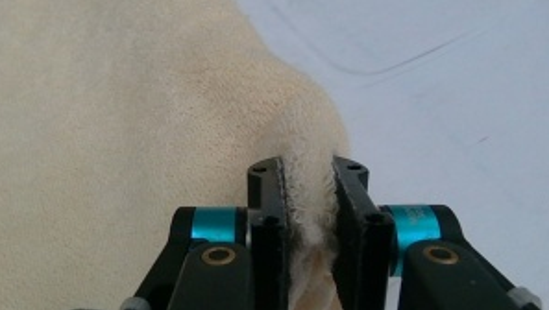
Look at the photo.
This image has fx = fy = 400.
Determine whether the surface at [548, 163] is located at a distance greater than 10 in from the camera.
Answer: Nope.
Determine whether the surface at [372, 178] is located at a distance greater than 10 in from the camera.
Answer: Nope.
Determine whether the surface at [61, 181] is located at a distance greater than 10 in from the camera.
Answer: Nope.
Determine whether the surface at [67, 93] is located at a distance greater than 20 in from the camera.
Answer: Nope.
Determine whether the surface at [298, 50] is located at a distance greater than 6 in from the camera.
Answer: Yep.
